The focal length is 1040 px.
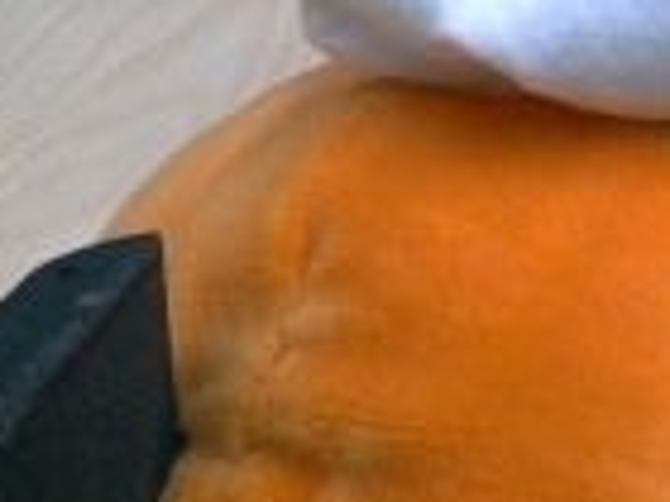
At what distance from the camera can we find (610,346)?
8.8cm

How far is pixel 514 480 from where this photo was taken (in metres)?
0.085

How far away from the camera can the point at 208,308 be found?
9.2 centimetres

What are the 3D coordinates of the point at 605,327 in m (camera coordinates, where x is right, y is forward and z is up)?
(0.024, 0.088, -0.007)

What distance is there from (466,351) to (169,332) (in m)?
0.026

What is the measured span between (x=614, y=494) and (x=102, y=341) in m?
0.042

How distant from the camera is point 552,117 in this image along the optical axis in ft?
0.333

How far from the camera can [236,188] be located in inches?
3.80

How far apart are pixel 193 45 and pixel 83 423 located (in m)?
0.216

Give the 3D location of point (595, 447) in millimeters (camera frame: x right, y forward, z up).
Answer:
(22, 85, -16)

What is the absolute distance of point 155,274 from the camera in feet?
0.283

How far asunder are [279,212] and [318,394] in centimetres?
1.6

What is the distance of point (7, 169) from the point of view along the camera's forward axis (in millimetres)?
248

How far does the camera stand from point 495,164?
99 millimetres

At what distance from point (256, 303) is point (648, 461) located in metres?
0.035

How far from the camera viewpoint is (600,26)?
0.088 metres

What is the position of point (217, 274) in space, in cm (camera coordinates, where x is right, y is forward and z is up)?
(-1.0, 9.2, -0.2)
